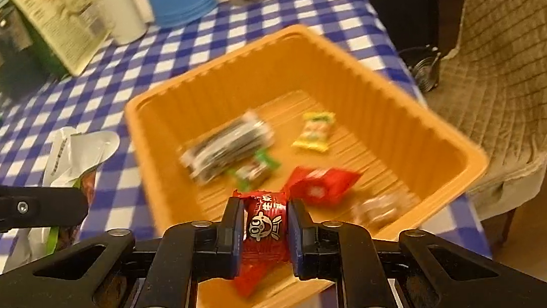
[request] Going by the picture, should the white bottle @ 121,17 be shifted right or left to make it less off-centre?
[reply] right
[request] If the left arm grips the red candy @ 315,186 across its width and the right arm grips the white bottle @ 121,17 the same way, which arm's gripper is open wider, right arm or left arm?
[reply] right arm
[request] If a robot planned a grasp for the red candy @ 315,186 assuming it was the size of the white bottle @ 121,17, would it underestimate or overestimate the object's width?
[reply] overestimate
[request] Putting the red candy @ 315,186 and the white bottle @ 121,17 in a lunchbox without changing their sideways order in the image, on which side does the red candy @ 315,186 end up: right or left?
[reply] right
